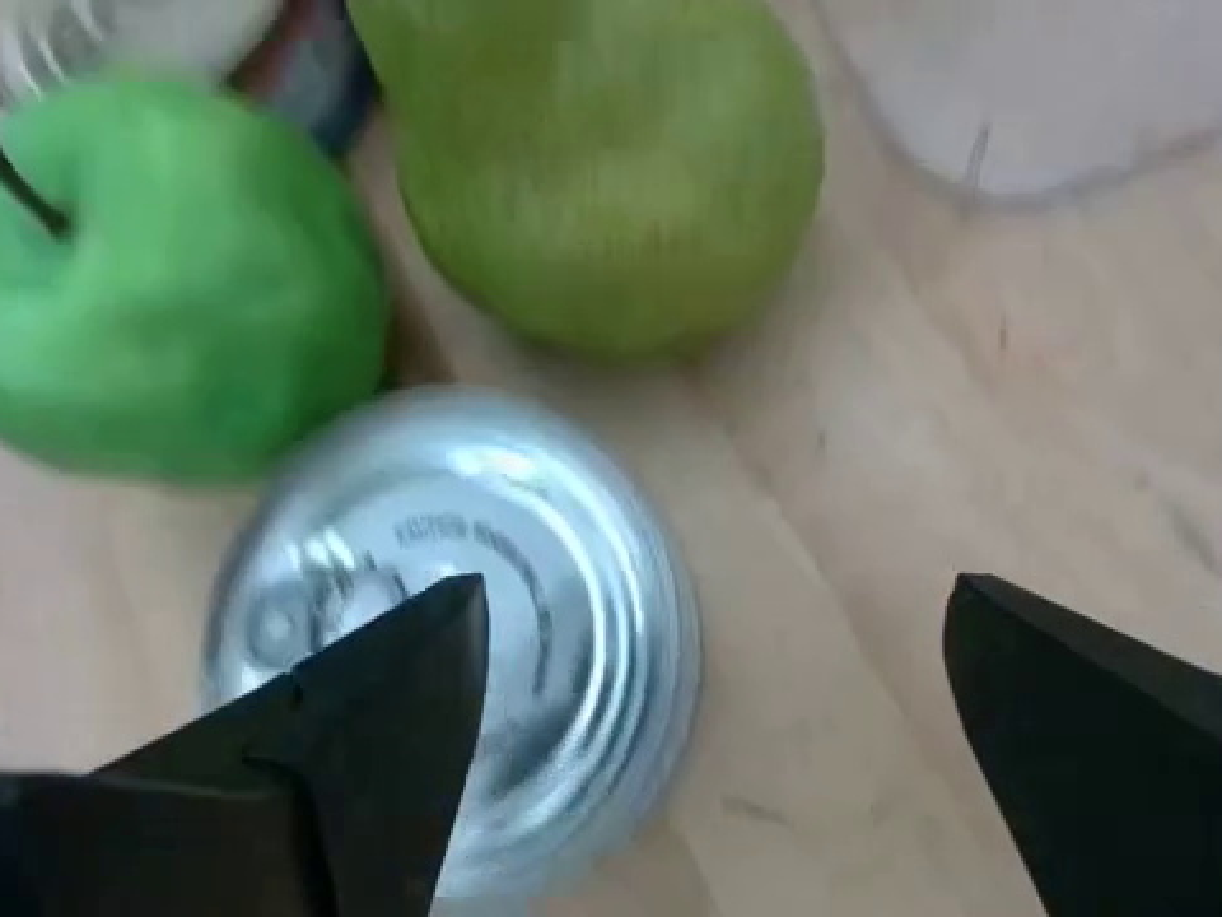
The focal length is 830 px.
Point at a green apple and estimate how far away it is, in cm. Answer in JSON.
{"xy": [148, 284], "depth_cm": 13.6}
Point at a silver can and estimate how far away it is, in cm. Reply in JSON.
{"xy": [553, 612], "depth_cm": 13.4}
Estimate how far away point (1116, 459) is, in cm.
15.6
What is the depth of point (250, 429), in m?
0.15
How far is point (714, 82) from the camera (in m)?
0.13
